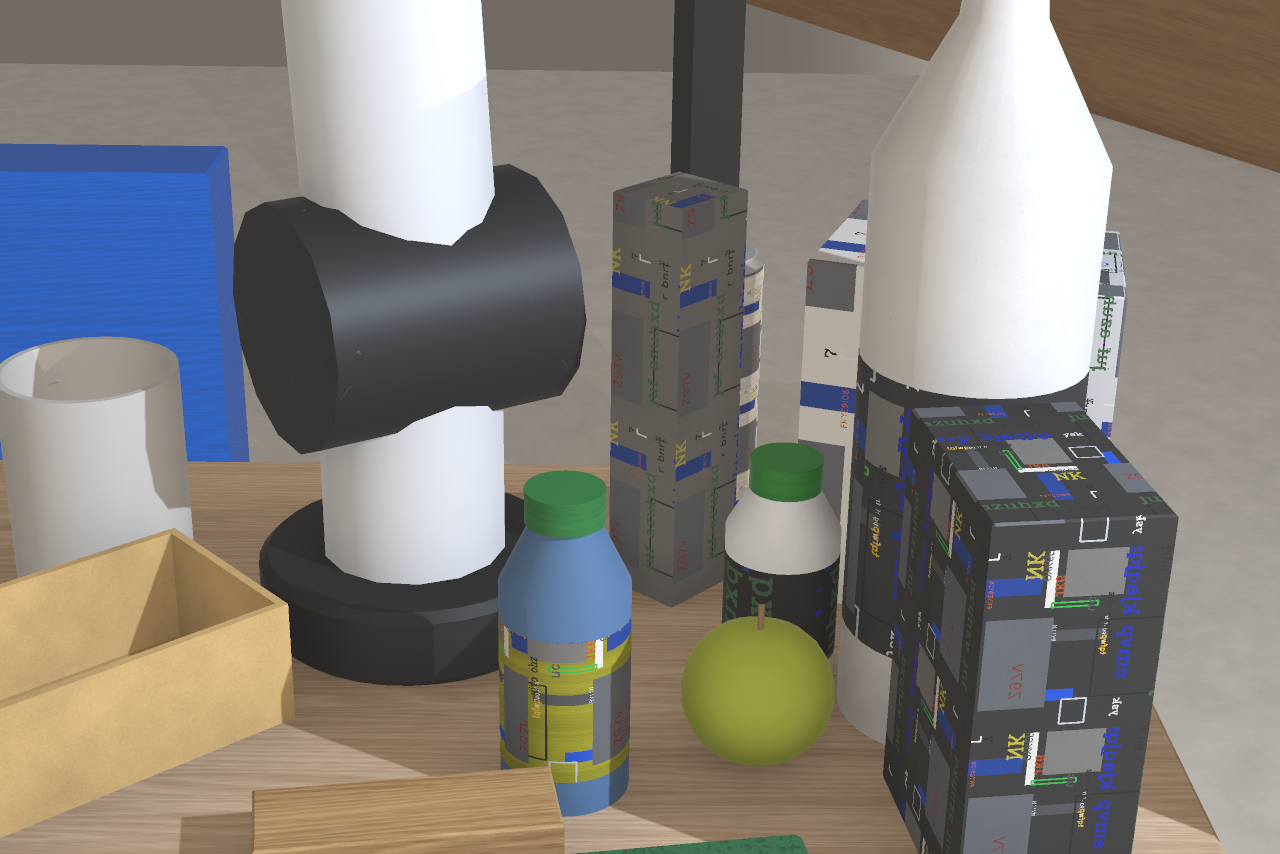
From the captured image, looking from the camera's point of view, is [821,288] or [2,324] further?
[2,324]

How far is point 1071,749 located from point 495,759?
0.233 metres

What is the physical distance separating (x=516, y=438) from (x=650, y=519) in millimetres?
2167

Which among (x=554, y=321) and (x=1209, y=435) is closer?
(x=554, y=321)

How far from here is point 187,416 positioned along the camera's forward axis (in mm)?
2123

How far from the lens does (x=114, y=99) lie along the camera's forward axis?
4931 millimetres

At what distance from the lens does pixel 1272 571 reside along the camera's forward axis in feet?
8.747

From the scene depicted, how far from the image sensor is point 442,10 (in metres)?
0.755

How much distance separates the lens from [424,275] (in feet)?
2.526

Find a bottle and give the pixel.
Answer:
(566, 644)

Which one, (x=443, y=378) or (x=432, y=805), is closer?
(x=432, y=805)

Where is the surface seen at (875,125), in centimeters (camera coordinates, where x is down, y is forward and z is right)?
(-74.3, 482.0, 58.1)

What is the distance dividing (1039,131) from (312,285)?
280 millimetres

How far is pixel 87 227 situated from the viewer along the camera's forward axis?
2.036 meters

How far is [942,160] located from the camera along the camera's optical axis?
0.690 metres

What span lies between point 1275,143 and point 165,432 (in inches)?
159.77

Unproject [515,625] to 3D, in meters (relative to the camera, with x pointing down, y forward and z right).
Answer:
(0.072, 0.710, -0.045)

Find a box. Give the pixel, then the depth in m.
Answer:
(1024,633), 0.632 m

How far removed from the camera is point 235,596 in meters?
0.799
